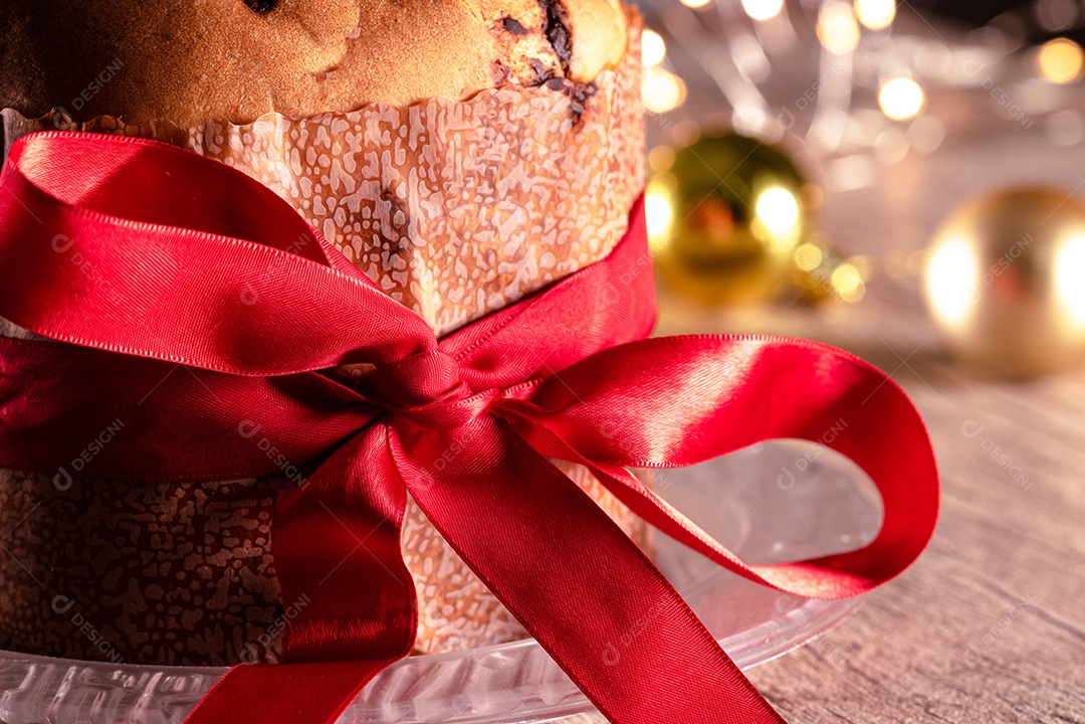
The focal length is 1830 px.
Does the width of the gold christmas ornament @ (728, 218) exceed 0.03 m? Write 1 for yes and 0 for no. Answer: 1
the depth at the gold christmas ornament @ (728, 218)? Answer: Approx. 0.638 m
